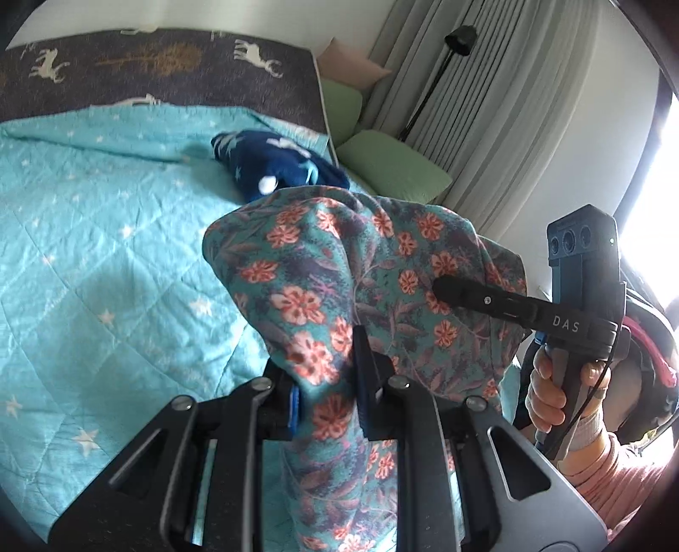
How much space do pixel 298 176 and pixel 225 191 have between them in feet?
0.446

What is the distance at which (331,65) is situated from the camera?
1.032 metres

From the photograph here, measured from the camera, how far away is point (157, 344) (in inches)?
7.42

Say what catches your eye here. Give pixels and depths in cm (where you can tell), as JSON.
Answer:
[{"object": "turquoise star quilt", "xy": [106, 263], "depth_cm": 21.8}, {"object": "dark deer-print headboard", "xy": [161, 72]}]

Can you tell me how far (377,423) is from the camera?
0.065 metres

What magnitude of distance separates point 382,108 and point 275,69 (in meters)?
0.654

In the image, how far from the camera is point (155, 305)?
21.6cm

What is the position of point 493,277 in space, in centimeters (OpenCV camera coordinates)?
(10.8, 0.5, 14.7)

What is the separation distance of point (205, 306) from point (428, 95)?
135.7cm

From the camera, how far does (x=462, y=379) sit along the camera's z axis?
13.6 centimetres

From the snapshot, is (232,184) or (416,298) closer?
(416,298)

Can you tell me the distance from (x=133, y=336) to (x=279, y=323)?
0.188 metres

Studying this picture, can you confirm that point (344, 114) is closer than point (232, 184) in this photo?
No

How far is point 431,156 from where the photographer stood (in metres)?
1.119

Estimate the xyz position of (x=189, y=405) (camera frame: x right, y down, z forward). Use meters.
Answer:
(-0.041, 0.040, 0.061)

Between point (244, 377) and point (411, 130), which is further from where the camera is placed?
point (411, 130)

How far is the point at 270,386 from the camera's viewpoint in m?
0.075

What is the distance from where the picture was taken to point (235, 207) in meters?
0.395
